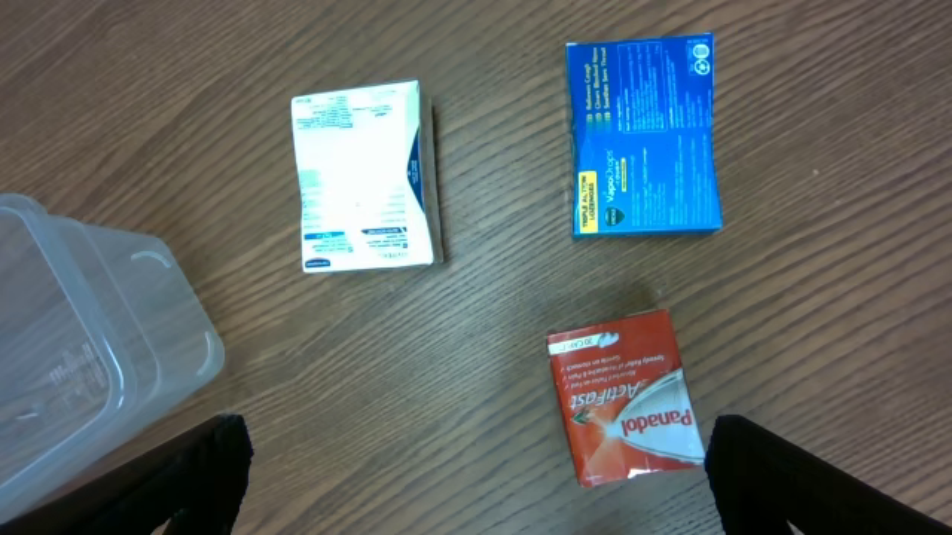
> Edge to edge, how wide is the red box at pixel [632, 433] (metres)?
About 0.069 m
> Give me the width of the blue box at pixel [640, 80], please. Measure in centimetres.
About 7.5 cm
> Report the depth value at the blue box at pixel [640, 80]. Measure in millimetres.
About 273 mm
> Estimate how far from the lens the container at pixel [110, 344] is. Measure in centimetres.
About 23.8 cm
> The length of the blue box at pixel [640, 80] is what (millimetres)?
About 111 mm
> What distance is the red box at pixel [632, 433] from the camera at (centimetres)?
About 26.8 cm
